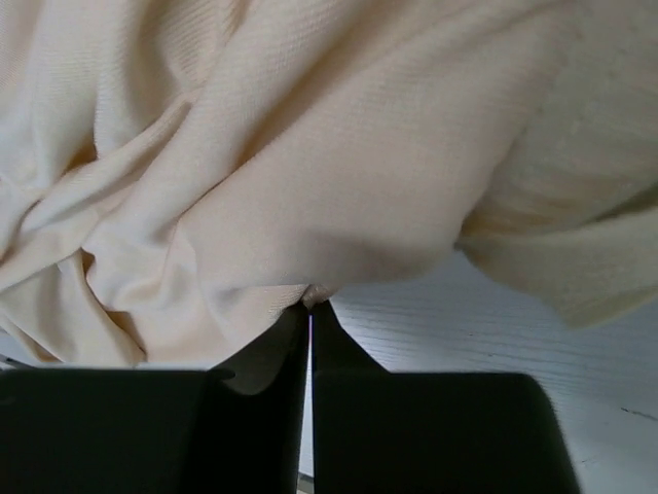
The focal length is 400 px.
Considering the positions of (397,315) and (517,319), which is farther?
(397,315)

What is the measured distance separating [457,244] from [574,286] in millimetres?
31

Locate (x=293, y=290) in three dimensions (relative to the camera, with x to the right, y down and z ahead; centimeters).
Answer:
(-1.2, 1.2, 13.1)

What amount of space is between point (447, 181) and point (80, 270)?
8.45 inches

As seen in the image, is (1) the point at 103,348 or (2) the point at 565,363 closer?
(2) the point at 565,363

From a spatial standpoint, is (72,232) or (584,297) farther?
(72,232)

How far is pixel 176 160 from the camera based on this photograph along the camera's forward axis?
12.7 centimetres

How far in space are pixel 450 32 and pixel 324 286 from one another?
78mm

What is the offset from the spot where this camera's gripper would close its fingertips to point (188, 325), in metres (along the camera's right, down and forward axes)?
(-0.072, 0.024, 0.074)

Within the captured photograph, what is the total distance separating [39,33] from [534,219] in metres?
0.160

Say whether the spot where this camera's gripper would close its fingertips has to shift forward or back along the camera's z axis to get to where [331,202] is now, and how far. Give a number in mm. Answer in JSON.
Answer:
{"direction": "back", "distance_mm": 35}

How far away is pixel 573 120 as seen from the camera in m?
0.085

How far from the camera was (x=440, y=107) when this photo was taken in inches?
3.61

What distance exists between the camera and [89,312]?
25.4 centimetres

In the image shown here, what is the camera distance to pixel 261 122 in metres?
0.111

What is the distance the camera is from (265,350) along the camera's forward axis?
0.089 m

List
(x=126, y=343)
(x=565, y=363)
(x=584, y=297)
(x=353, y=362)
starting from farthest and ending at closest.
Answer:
(x=126, y=343) → (x=565, y=363) → (x=584, y=297) → (x=353, y=362)

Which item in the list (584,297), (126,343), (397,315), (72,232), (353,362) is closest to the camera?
(353,362)

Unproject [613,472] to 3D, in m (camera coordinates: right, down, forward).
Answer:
(0.102, 0.078, 0.142)

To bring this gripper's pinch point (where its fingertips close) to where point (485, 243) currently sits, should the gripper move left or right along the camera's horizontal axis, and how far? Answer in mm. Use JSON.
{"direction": "right", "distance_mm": 49}

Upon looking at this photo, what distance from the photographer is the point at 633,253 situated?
0.091 metres

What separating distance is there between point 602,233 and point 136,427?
101 millimetres

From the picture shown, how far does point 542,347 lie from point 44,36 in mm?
184

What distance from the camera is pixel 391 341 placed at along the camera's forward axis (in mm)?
156

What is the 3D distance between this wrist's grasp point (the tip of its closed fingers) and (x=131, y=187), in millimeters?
87

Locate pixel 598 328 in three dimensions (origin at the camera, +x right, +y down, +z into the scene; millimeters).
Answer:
(75, 21, 110)

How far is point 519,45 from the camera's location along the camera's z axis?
7.9 centimetres
